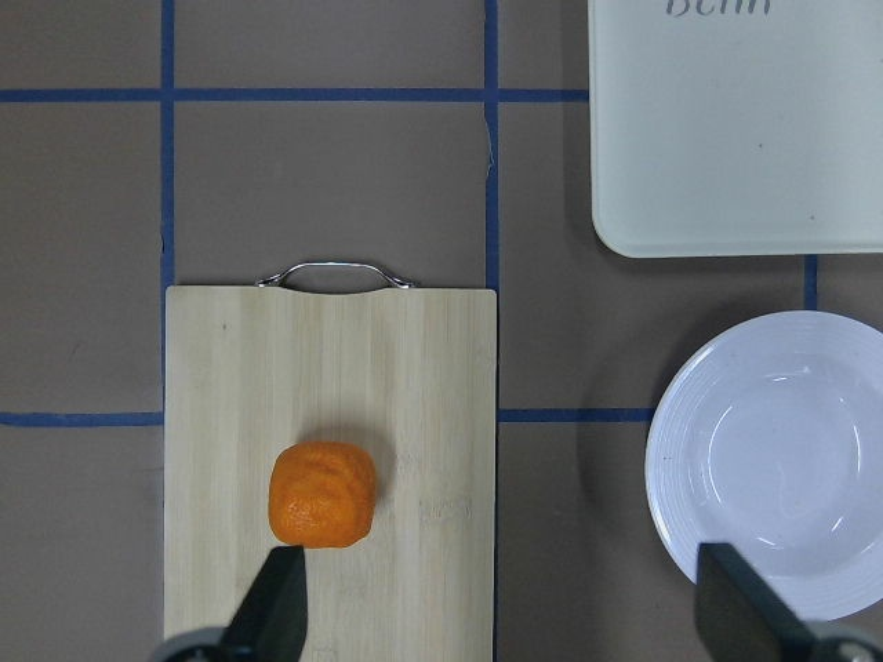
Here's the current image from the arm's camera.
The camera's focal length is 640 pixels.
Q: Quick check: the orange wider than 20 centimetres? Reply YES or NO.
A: NO
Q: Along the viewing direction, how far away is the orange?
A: The camera is 40.3 centimetres from the orange.
